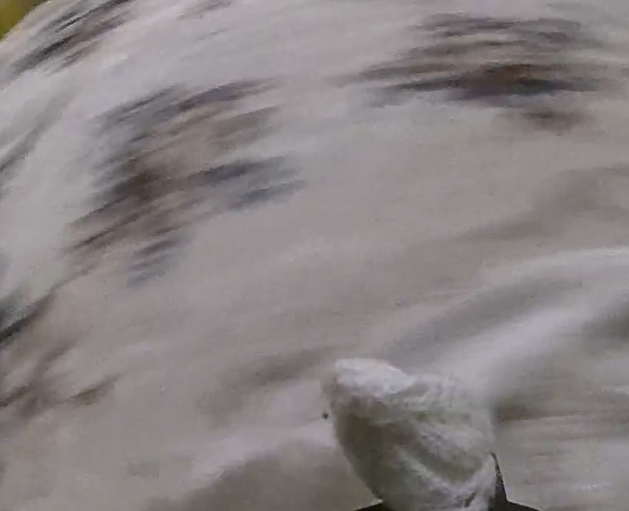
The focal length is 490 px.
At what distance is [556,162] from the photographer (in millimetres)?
341

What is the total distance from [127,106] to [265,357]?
0.305m

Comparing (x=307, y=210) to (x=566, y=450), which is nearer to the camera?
(x=566, y=450)

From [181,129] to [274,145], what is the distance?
94 mm

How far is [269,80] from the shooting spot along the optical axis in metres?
0.432

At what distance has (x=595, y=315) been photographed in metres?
0.268

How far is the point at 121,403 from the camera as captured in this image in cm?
29.9

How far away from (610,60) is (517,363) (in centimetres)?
34.1

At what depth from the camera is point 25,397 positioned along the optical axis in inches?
12.28

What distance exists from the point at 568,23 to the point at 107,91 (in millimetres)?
482

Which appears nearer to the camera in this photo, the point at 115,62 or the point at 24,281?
the point at 24,281

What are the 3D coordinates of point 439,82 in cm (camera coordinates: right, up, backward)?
(10.1, 15.5, -40.2)

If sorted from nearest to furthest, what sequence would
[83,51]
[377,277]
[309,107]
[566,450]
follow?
1. [566,450]
2. [377,277]
3. [309,107]
4. [83,51]

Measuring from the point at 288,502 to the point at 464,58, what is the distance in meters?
0.391

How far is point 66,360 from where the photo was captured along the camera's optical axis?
321 mm

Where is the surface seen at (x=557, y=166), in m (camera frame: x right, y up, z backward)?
(0.181, 0.074, -0.339)

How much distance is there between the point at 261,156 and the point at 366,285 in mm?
146

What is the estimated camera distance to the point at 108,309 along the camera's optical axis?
1.102 feet

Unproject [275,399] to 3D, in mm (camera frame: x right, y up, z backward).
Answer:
(-25, -84, -283)

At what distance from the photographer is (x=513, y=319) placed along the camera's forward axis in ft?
0.900

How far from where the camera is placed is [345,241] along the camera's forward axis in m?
0.332

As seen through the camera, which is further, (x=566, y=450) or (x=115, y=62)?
(x=115, y=62)

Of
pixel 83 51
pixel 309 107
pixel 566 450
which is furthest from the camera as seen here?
pixel 83 51
